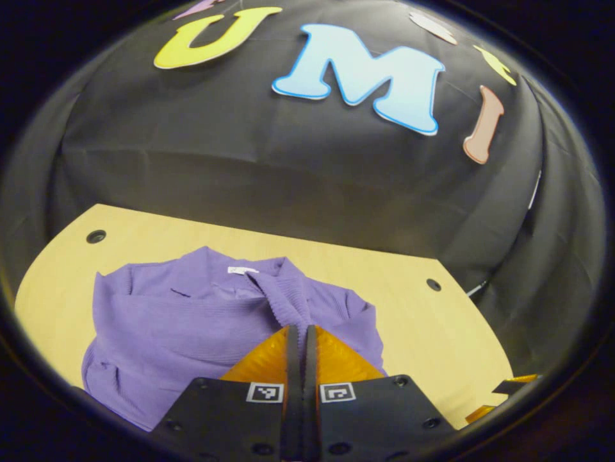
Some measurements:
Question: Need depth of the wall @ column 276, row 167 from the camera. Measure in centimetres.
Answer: The camera is separated from the wall @ column 276, row 167 by 43.2 centimetres.

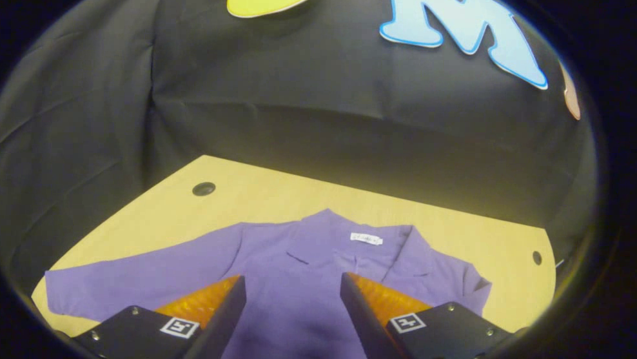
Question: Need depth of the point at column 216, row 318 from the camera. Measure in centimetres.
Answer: The camera is separated from the point at column 216, row 318 by 7.2 centimetres.

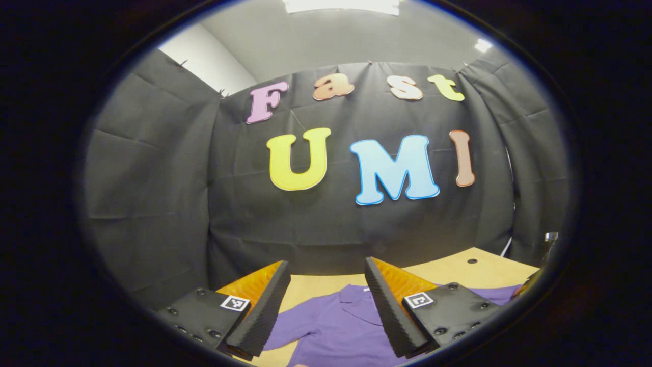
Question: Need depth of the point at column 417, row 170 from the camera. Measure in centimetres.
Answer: The camera is separated from the point at column 417, row 170 by 66.4 centimetres.

